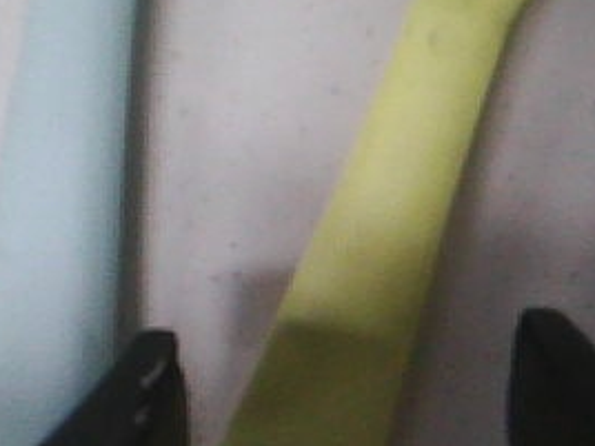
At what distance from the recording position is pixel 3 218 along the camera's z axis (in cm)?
13.0

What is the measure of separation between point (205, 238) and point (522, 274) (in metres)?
0.038

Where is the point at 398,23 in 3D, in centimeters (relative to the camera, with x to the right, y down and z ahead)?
(1.2, -2.4, 13.0)

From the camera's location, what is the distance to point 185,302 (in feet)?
0.438

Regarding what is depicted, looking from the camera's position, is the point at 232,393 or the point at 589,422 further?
the point at 232,393

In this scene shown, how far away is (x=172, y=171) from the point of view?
0.432ft

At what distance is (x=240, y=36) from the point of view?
130 millimetres

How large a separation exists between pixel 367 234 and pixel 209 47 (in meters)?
0.030

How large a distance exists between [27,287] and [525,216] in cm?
5.9

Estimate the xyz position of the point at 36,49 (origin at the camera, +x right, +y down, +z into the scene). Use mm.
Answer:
(-31, -20, 129)

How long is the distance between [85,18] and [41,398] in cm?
4.4

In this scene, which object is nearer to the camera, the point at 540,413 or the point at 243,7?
the point at 540,413

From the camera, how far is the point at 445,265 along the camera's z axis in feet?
0.429

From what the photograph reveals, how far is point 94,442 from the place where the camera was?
0.300 ft

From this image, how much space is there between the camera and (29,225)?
0.423ft

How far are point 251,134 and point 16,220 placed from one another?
2.9 cm

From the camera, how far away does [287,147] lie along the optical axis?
0.432ft

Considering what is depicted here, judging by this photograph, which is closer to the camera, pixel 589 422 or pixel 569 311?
pixel 589 422

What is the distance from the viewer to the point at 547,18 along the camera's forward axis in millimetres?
128

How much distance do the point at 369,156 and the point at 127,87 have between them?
0.030 m

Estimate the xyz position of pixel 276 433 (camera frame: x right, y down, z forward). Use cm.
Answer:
(-0.2, 2.4, 12.7)
